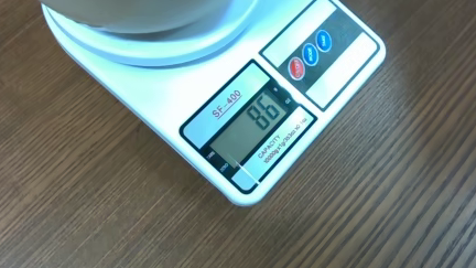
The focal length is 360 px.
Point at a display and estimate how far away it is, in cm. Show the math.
Pixel: (260, 117)
Endpoints: (223, 156), (277, 99)
Apparent span = sqrt((277 - 223)^2 + (156 - 99)^2) = 79 px
Actual span ≈ 4.9 cm
Distance = focal length * actual span / apparent span = 360 * 4.9 / 79 = 22.3 cm
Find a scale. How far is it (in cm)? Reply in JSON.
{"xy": [238, 82], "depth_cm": 21.8}
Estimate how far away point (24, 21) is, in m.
0.245
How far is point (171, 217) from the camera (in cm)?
21.4
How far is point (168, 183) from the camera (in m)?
0.220
